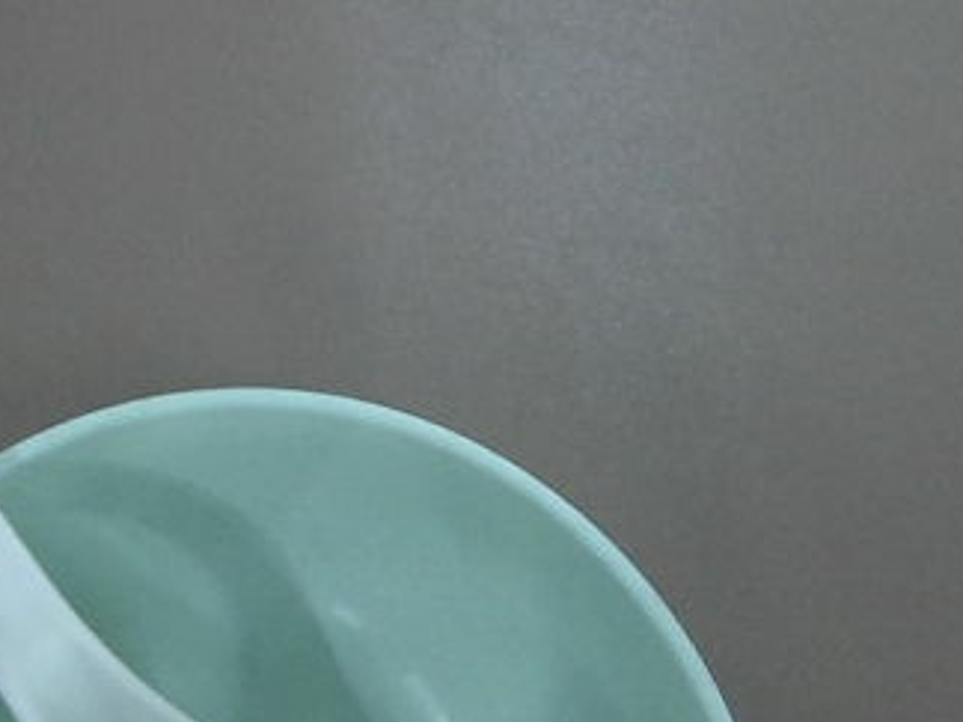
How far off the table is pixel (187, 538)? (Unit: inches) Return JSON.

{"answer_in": 1.3}

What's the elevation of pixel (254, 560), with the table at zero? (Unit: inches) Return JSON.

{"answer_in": 1.1}

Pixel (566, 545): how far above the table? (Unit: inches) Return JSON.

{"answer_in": 2.2}

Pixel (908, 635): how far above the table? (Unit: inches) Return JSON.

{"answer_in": 0.0}

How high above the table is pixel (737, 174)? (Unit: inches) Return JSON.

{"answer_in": 0.0}

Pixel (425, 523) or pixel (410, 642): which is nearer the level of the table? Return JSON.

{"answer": "pixel (410, 642)"}

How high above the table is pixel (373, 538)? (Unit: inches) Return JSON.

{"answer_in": 1.4}

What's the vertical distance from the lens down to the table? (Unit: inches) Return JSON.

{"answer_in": 9.6}

